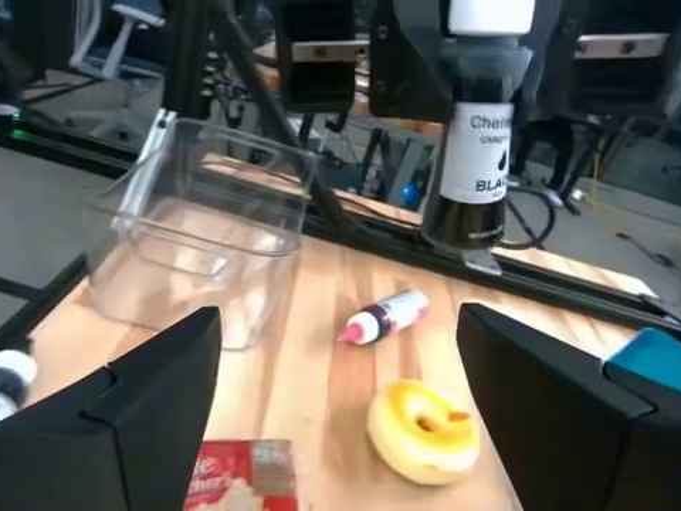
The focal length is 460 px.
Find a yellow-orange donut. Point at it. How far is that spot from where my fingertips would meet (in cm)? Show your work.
Where the fingertips would meet: pixel (352, 330), depth ~ 10.9 cm
Yellow-orange donut: pixel (424, 433), depth ~ 32.6 cm
Forward = object depth - fingertip depth = 32.6 - 10.9 = 21.7 cm
Right of the fingertips ~ 7.2 cm
Down from the fingertips ~ 11.0 cm
Total distance = sqrt(forward**2 + right**2 + down**2) = sqrt(21.7**2 + 7.2**2 + 11.0**2) = 25.4 cm
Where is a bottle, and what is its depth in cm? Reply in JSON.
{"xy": [383, 318], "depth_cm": 43.5}
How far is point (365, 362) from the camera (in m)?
0.417
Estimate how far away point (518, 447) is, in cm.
8.3
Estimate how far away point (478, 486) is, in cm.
33.4
